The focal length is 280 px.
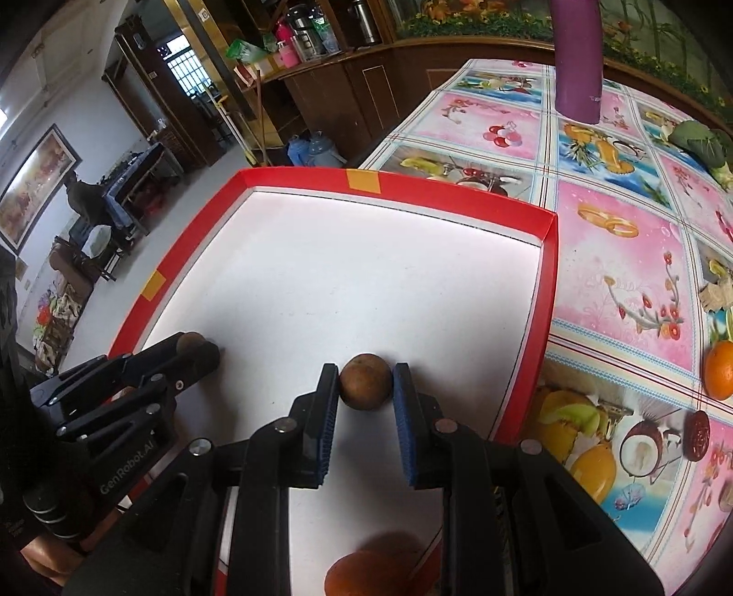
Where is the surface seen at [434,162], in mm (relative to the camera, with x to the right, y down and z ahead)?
(61, -119, 215)

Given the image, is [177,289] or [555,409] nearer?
[555,409]

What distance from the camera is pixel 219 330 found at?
0.17m

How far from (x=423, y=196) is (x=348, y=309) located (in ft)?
0.28

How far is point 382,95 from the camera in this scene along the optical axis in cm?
110.8

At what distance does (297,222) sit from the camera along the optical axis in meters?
0.20

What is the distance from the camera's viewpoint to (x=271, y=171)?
0.22 m

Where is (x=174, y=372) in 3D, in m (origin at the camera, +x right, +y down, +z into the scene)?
(-0.098, 0.037, 0.119)

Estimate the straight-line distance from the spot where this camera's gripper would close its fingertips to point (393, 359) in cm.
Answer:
1.7

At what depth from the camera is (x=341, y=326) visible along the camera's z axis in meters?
0.15

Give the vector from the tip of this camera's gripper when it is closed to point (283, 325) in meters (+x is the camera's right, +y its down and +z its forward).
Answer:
(-0.048, -0.023, 0.031)

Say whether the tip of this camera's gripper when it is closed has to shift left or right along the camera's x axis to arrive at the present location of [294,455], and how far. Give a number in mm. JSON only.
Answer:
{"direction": "left", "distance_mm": 20}

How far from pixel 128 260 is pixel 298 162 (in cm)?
252.0

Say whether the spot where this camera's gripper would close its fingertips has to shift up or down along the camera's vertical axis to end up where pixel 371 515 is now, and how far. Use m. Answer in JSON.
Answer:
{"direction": "down", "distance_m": 0.059}

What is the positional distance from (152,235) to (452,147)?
3.31m

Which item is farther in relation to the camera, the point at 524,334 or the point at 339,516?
the point at 524,334

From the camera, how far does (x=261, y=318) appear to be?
16.7 centimetres

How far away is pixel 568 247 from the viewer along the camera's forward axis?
143 millimetres

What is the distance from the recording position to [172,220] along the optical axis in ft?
7.87

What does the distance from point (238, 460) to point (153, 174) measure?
170.95 inches

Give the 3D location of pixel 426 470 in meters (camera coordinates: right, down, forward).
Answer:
(0.017, 0.044, 0.063)

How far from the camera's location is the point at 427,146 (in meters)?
0.23

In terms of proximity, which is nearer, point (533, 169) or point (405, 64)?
point (533, 169)

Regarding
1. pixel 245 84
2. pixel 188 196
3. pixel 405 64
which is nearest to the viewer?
pixel 405 64

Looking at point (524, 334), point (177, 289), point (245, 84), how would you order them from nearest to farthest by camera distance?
1. point (524, 334)
2. point (177, 289)
3. point (245, 84)

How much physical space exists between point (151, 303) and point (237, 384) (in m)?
0.13

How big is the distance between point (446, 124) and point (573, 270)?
0.20 metres
